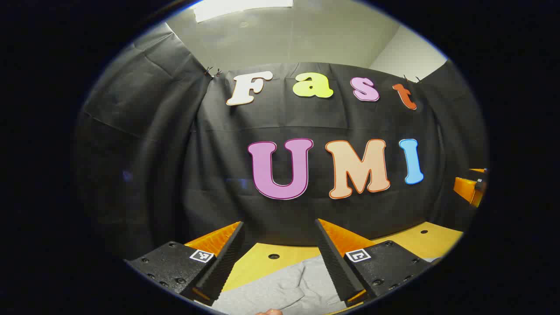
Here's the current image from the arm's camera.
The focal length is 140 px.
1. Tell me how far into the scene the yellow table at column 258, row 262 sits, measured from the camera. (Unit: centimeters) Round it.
around 44 cm
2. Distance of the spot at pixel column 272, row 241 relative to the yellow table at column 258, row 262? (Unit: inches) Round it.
around 8 in
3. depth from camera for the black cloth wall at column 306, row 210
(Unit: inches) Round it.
around 24 in
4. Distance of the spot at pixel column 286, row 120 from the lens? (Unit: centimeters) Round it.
around 67 cm
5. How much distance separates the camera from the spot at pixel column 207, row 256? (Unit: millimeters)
around 62 mm
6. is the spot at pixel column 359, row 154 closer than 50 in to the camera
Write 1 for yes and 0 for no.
1
